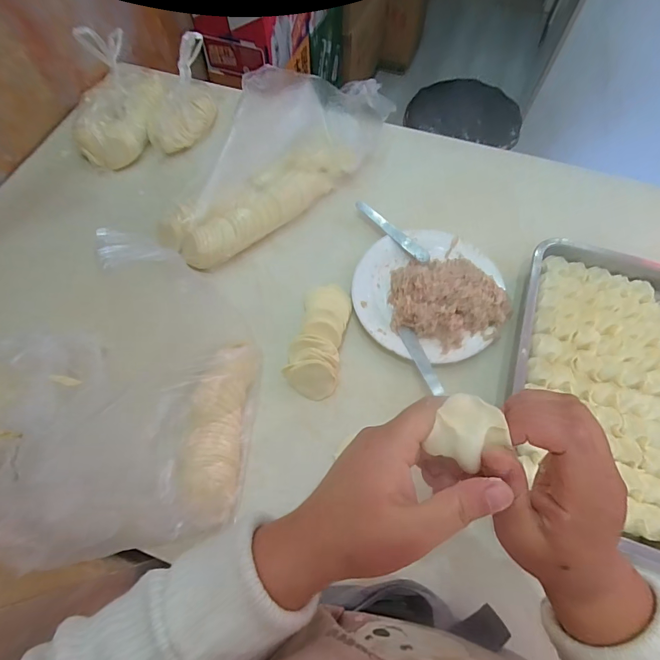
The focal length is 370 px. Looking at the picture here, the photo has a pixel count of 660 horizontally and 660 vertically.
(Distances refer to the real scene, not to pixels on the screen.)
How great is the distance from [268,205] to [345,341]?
0.831 feet

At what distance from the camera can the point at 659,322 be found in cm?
51.7

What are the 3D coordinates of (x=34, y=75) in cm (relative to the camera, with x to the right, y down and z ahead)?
(-54.7, -47.1, 69.0)

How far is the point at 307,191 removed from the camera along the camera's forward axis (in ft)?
2.061

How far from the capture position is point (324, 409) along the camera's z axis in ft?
1.675

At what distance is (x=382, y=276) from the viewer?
0.586 metres

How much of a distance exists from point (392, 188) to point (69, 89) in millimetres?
688

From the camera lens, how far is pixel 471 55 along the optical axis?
6.832ft

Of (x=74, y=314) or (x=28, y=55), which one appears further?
(x=28, y=55)

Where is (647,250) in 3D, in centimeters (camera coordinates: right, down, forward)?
(52.1, -13.1, 61.2)

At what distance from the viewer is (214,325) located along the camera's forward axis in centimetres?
53.6

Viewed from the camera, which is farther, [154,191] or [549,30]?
[549,30]

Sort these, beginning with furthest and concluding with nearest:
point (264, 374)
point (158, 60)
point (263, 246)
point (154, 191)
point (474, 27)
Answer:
1. point (474, 27)
2. point (158, 60)
3. point (154, 191)
4. point (263, 246)
5. point (264, 374)

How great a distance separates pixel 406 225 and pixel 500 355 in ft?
0.874

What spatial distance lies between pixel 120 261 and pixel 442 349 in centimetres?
40.5

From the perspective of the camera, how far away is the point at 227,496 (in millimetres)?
442

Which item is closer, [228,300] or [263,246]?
[228,300]

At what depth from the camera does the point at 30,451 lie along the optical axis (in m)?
0.419

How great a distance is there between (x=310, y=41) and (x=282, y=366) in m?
1.181

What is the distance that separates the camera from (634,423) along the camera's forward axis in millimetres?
471

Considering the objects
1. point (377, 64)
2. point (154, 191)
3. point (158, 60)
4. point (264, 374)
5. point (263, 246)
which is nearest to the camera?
point (264, 374)

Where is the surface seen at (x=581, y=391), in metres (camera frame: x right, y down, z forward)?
(0.326, 0.080, 0.482)

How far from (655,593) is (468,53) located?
8.566 ft
